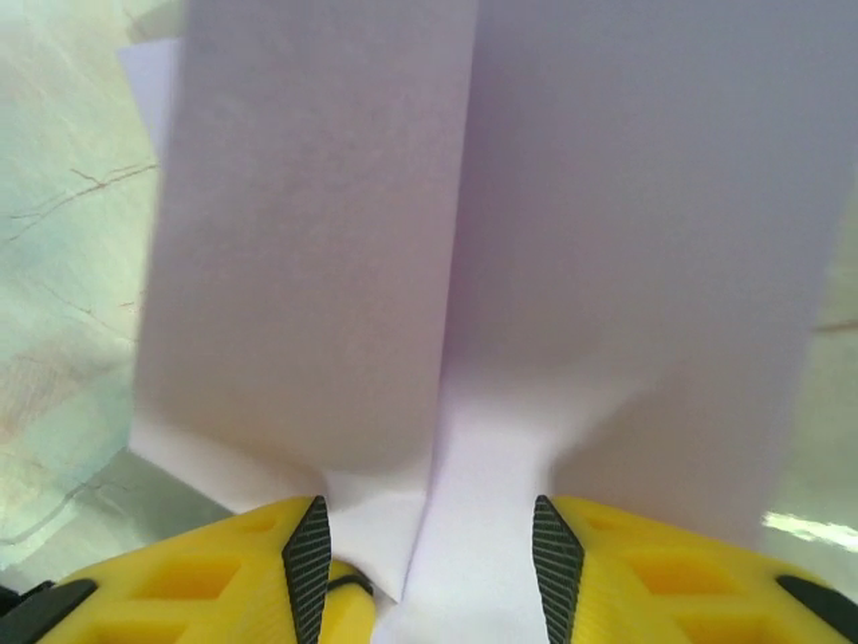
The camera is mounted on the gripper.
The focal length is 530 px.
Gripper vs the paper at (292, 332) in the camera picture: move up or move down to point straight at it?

Shift up.

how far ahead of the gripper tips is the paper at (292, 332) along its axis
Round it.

Close to 2 centimetres.

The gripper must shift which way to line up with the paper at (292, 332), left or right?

Going by the photo, left.

